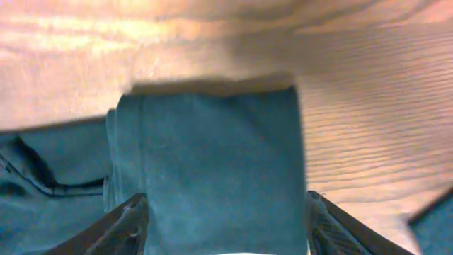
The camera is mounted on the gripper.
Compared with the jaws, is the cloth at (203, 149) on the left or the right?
left
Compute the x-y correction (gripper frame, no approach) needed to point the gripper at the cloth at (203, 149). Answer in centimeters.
1.8 left; 2.7 down
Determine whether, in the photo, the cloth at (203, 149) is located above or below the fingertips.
above
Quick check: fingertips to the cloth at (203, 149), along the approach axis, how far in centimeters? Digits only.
9.5
